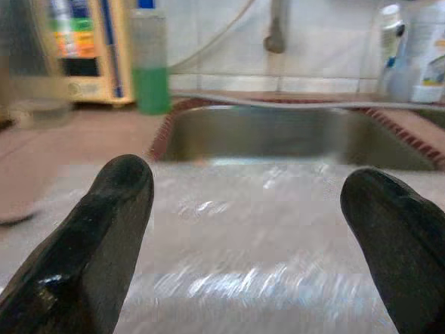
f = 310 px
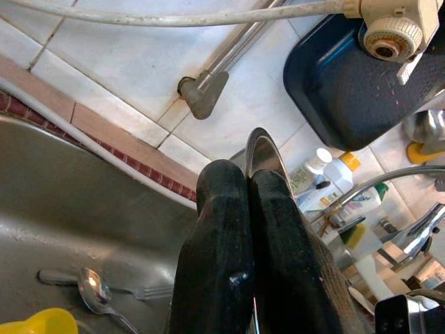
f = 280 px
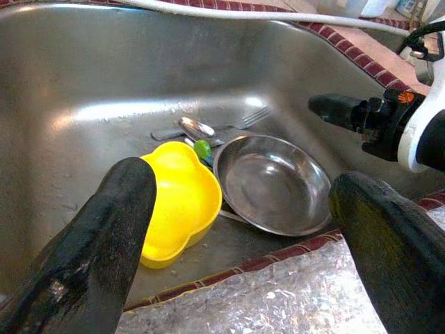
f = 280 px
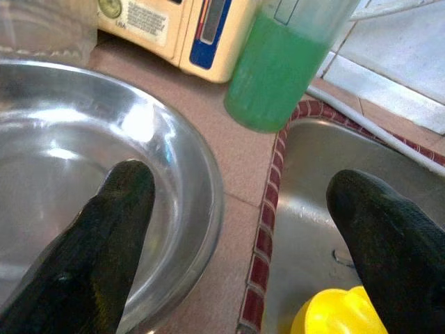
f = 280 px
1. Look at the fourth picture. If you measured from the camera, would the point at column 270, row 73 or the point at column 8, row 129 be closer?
point at column 8, row 129
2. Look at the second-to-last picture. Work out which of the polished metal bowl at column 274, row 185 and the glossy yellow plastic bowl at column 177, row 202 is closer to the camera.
glossy yellow plastic bowl
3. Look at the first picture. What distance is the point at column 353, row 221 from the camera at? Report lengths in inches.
3.9
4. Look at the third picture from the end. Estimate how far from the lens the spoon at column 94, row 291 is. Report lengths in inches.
14.0
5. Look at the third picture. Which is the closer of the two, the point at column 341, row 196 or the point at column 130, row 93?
point at column 341, row 196
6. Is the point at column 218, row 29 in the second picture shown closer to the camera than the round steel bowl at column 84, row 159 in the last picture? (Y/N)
N
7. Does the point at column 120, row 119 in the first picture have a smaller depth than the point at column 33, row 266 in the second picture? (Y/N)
N
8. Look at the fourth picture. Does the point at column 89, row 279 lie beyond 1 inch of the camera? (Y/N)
Y
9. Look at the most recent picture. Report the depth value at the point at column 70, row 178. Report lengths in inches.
5.8
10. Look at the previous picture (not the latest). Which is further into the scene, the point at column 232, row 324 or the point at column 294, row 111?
point at column 294, row 111
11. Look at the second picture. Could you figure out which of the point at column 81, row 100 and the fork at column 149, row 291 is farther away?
fork at column 149, row 291
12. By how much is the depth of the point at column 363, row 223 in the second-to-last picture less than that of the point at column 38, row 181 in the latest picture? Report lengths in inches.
2.3
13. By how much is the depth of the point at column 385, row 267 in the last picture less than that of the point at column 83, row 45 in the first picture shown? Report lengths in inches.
16.6
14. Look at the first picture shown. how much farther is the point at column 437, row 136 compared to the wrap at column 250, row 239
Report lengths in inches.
10.1
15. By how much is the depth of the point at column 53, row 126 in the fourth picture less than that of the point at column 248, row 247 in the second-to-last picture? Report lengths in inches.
6.2
